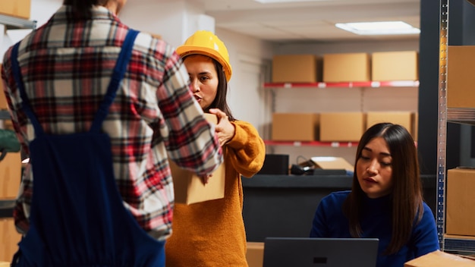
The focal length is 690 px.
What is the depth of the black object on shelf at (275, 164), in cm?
470.7
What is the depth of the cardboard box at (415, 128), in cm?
782.4
